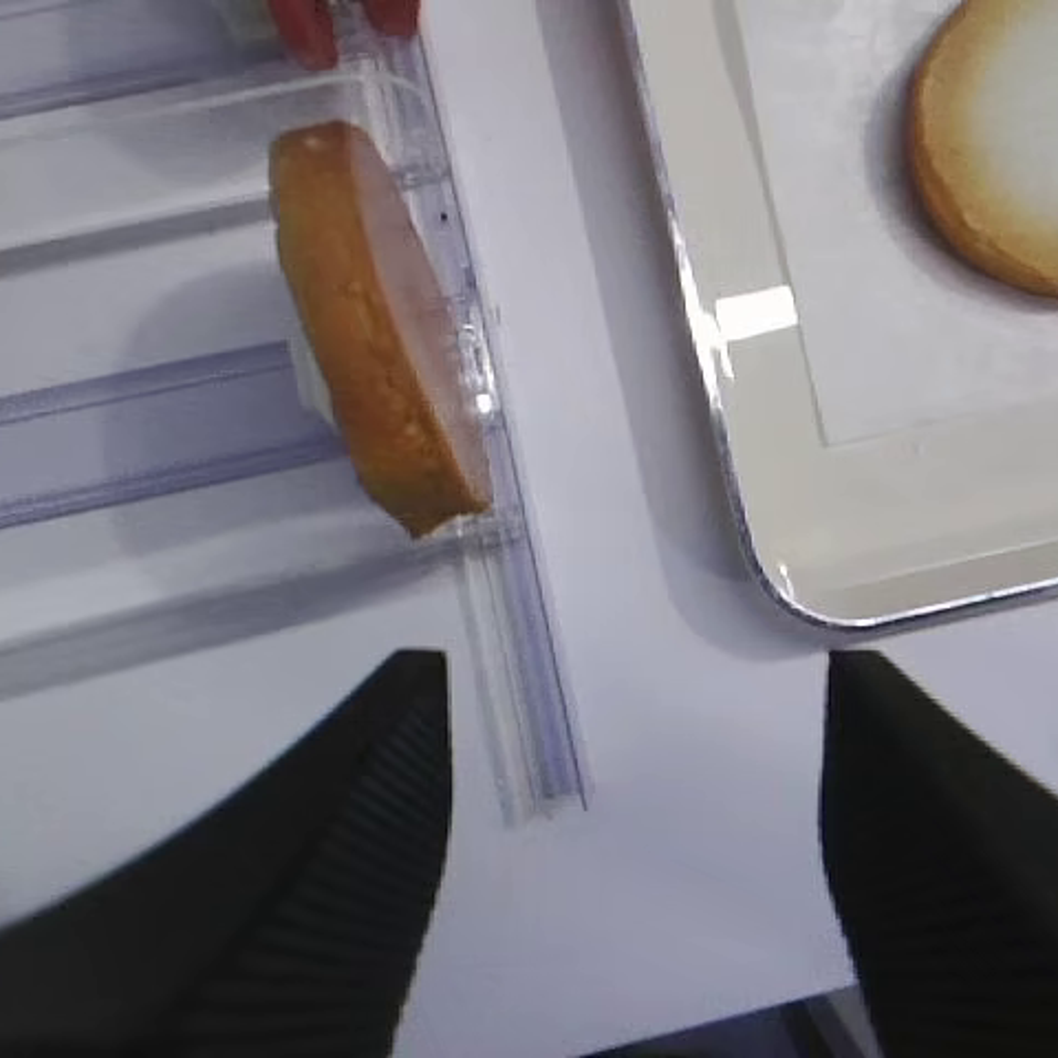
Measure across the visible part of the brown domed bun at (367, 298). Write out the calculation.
True span ≈ 8.7 cm
Endpoints: (307, 129), (447, 521)
Span in the image = sqrt((447 - 307)^2 + (521 - 129)^2) = 416 px
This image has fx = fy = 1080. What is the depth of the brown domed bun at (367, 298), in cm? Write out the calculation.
Distance = focal length * true span / span in the image = 1080 * 8.7 / 416 = 22.6 cm
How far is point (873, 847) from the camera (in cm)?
10.0
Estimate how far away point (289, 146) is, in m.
0.22
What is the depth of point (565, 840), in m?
0.30
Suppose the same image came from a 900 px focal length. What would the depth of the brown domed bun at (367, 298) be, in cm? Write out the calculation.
Distance = focal length * true span / span in the image = 900 * 8.7 / 416 = 18.8 cm
